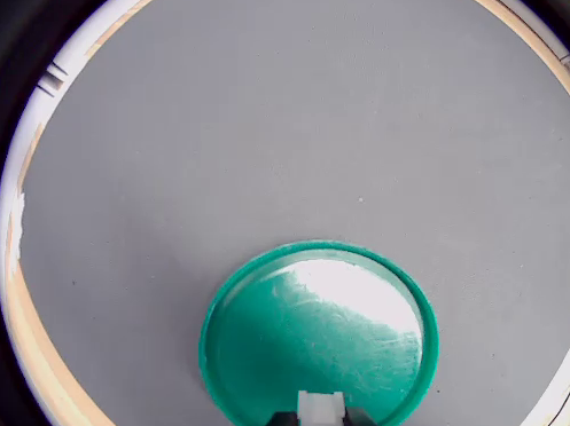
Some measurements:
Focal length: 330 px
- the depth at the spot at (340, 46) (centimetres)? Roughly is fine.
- About 12cm
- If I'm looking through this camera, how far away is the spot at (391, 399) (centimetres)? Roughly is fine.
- About 10cm
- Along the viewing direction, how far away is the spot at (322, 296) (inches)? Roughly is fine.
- About 4in
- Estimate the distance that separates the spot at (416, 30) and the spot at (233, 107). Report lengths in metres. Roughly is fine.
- About 0.10m
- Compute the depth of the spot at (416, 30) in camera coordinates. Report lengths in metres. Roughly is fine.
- About 0.12m
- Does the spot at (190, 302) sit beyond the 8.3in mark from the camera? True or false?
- False
